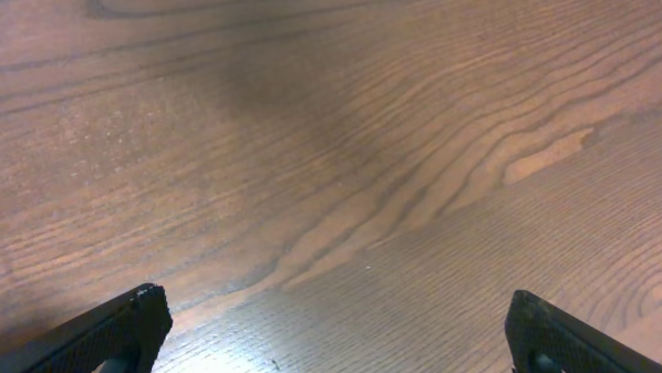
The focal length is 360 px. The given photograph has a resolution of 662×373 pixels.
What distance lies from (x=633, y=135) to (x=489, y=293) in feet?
0.798

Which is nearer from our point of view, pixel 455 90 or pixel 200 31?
pixel 200 31

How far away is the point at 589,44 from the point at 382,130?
0.848ft

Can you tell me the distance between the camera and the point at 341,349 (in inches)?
11.62

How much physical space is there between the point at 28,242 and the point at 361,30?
0.307 m

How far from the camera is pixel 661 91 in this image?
0.395m

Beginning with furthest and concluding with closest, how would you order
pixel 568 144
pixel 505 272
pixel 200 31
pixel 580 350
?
pixel 568 144
pixel 505 272
pixel 200 31
pixel 580 350

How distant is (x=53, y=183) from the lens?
0.844 ft

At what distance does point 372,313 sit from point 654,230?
1.071ft

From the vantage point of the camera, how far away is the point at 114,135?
268mm

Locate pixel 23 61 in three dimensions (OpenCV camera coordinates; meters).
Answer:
(-0.223, -0.091, 0.258)

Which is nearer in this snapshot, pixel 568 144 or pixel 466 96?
pixel 466 96

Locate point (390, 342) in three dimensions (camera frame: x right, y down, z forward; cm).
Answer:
(5.0, 13.3, 30.5)

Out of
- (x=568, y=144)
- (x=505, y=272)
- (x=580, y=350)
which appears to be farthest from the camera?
(x=568, y=144)

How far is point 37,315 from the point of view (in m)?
0.249

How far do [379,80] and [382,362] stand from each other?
0.244 m

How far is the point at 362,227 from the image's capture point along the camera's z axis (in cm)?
30.6

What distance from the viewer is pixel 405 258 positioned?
31.3 centimetres

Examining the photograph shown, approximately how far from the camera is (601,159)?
1.214ft

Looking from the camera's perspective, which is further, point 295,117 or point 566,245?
point 566,245

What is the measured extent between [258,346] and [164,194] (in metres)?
0.139

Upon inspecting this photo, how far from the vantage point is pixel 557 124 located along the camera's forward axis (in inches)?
14.18

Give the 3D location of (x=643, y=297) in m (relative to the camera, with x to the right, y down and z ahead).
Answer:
(0.326, 0.115, 0.370)
